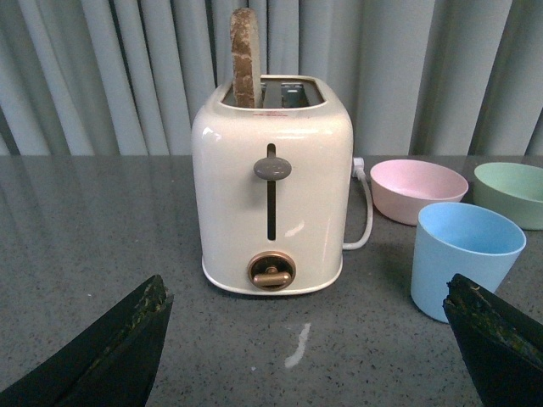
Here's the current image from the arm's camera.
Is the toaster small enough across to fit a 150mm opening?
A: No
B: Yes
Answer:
B
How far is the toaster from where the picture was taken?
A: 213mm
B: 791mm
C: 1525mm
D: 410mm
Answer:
A
